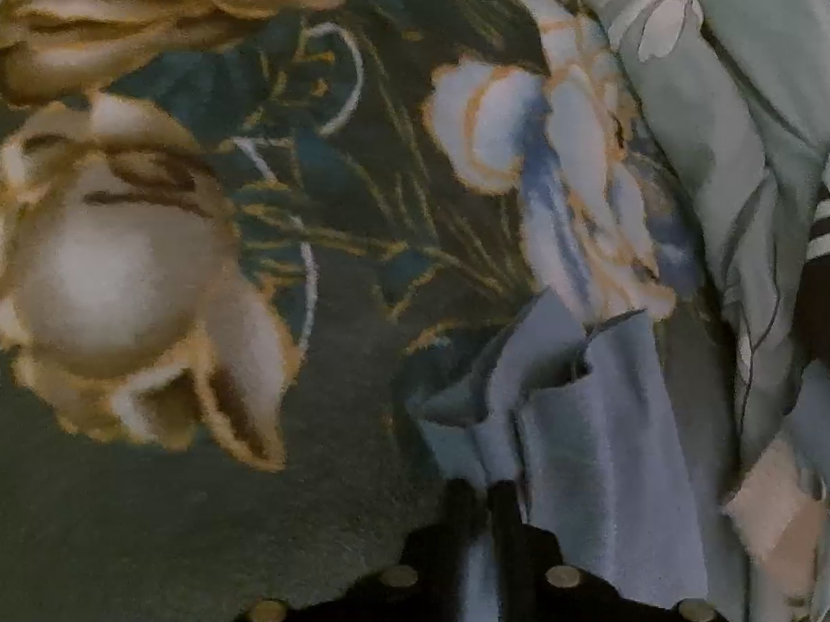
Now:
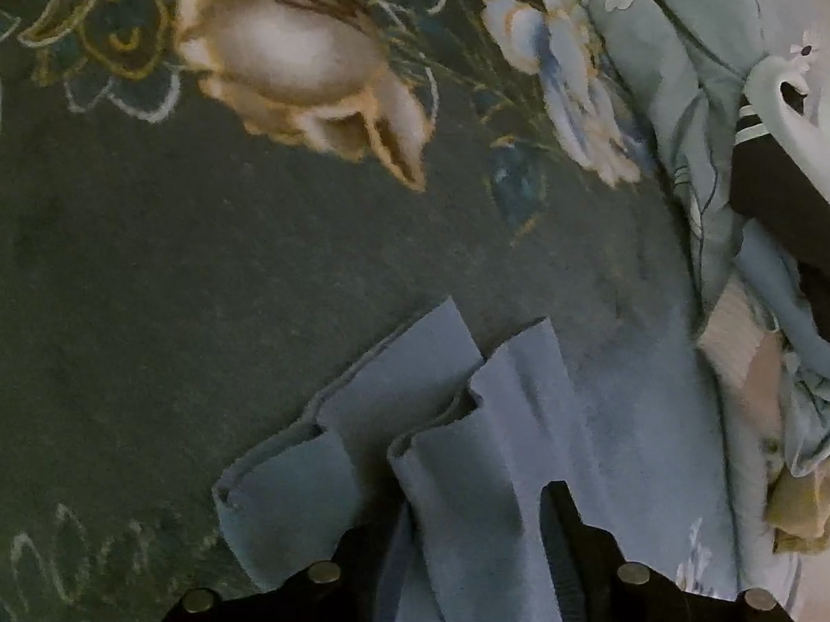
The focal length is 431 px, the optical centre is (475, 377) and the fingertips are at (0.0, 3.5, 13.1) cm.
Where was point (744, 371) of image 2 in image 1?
[774, 542]
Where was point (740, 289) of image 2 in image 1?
[787, 446]
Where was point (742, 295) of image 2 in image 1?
[788, 453]
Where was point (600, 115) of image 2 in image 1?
[621, 223]
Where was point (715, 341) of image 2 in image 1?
[746, 508]
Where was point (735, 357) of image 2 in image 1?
[766, 526]
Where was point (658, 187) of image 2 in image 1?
[701, 309]
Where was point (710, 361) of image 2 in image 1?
[738, 530]
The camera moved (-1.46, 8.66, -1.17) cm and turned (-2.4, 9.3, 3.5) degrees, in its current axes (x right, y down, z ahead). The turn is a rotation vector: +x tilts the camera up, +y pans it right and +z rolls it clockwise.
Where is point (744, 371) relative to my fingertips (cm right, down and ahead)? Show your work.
In image 1: (774, 542)
Lens distortion: too large to triangulate
Estimated depth ≈ 28.8 cm
Right of the camera ≈ 20.9 cm
Down from the camera ≈ -0.5 cm
Offset = (right, down, depth) − fingertips = (20.9, -0.5, 28.8) − (0.0, 3.5, 13.1) = (20.9, -4.0, 15.7) cm
Between the fingers? no
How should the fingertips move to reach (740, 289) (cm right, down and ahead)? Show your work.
In image 1: (787, 446)
Lens distortion: too large to triangulate
Estimated depth ≈ 27.7 cm
Right of the camera ≈ 20.0 cm
Down from the camera ≈ -6.7 cm
Offset = (right, down, depth) − fingertips = (20.0, -6.7, 27.7) − (0.0, 3.5, 13.1) = (20.0, -10.2, 14.6) cm
Between the fingers? no
